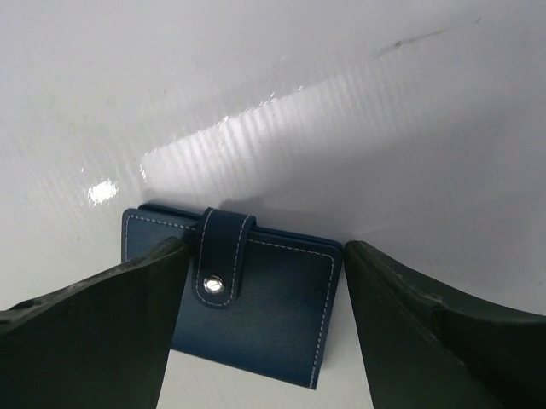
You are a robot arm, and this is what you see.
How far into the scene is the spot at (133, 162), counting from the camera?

0.158 m

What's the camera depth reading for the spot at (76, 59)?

0.150 m

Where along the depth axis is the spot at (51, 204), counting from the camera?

0.174 m

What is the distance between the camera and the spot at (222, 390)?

0.185 m

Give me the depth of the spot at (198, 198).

0.157 m

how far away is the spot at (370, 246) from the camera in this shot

0.126 m

